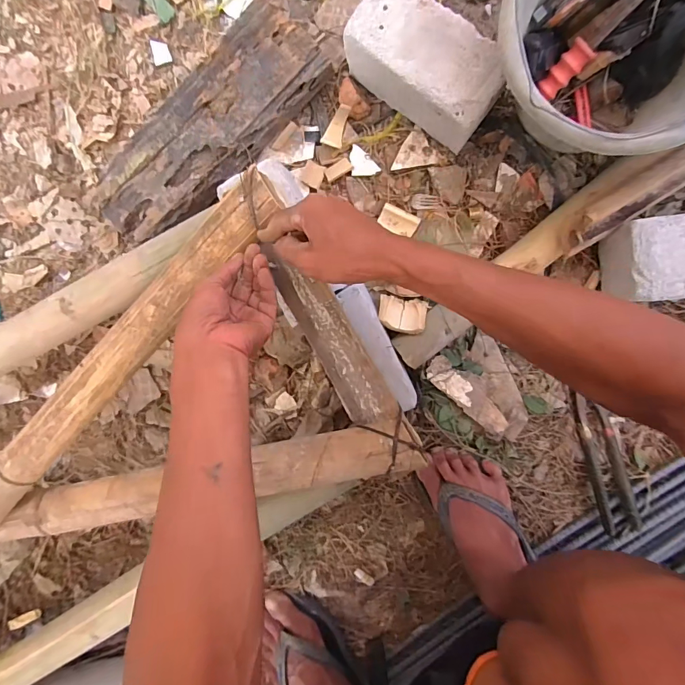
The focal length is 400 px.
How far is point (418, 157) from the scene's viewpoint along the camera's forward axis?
55.4cm

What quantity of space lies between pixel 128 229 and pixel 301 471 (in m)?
0.425

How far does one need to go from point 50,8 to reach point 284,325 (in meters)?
0.612

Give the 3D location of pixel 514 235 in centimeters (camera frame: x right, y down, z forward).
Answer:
(25.4, -16.0, 55.7)

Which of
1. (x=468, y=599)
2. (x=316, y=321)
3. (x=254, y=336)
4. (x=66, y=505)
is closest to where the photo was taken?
(x=254, y=336)

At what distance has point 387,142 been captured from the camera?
1.855ft

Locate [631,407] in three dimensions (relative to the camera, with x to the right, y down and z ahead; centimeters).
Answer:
(20.9, 4.5, 28.0)

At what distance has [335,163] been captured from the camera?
0.574 metres

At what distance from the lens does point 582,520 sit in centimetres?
57.7

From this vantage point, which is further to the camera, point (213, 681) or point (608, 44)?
point (608, 44)

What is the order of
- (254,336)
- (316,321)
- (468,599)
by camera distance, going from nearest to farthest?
(254,336)
(316,321)
(468,599)

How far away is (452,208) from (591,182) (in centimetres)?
18.7

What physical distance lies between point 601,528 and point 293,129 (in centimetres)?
72.0

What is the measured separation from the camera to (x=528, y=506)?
0.596 meters

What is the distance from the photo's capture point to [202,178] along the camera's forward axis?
1.804ft

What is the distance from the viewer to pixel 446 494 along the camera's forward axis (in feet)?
1.855

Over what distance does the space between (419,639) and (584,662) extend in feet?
1.651

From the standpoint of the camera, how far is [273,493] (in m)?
0.498

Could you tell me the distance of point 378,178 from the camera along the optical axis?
568 millimetres

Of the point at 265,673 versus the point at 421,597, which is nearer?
the point at 421,597

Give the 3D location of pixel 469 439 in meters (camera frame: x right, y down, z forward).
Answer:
(0.190, 0.139, 0.592)

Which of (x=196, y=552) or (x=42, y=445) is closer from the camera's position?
(x=196, y=552)

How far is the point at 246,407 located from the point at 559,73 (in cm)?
54.3
